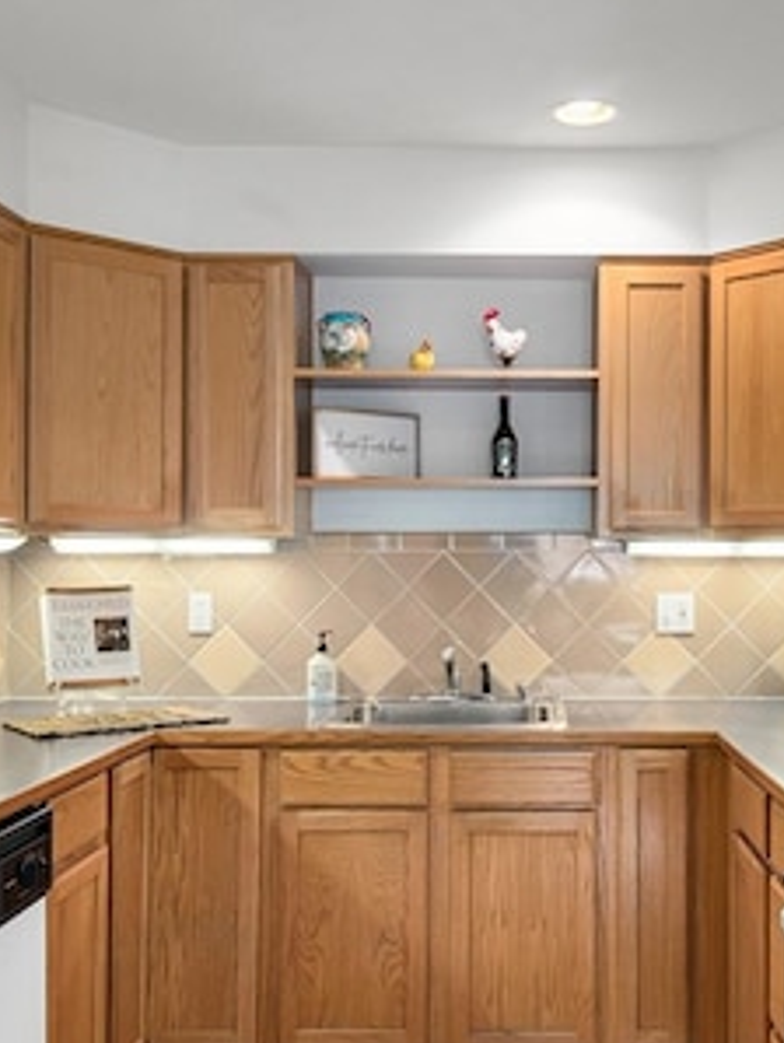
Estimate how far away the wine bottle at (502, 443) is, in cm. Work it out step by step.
Opposite edges: (504, 395), (504, 480)
True size ≈ 24.9 cm
Size in pixels = 480 − 395 = 85 px
Focal length ≈ 1270 px
Depth = focal length × true size ÷ size in pixels = 1270 × 24.9 ÷ 85 = 372.0 cm
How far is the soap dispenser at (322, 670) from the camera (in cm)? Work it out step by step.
Opposite edges: (323, 630), (322, 712)
True size ≈ 23.6 cm
Size in pixels = √((323 − 322)² + (712 − 630)²) = 82 px
Depth = focal length × true size ÷ size in pixels = 1270 × 23.6 ÷ 82 = 365.5 cm
